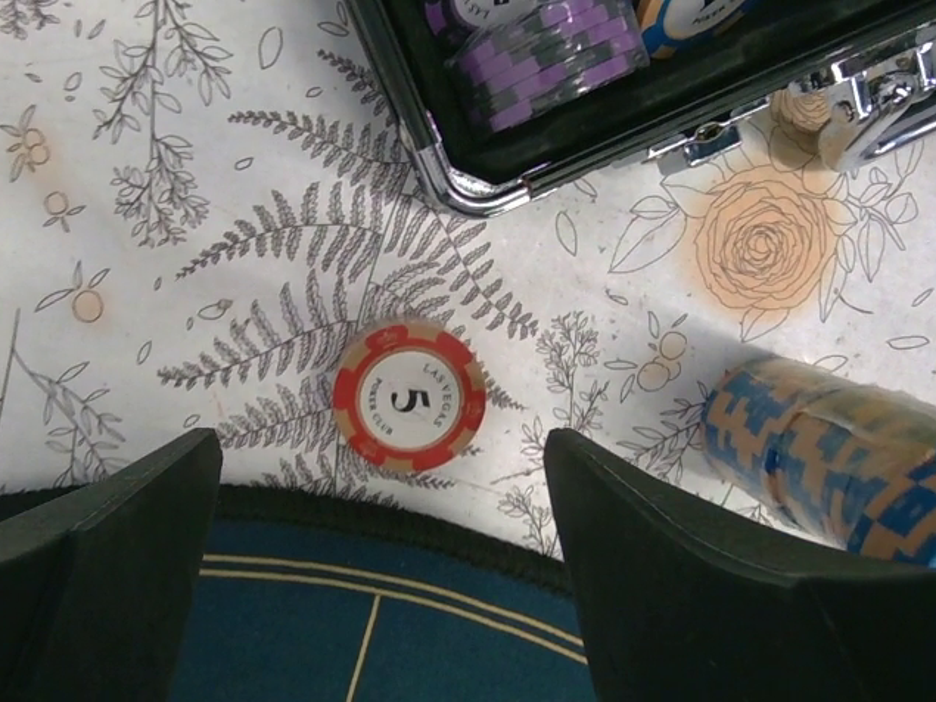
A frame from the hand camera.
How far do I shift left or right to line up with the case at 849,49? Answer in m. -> Right 0.097 m.
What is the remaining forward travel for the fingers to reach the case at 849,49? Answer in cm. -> 5.1 cm.
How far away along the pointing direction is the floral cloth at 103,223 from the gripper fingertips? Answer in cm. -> 5.2 cm.
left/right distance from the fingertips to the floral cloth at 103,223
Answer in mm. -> Left 75 mm.
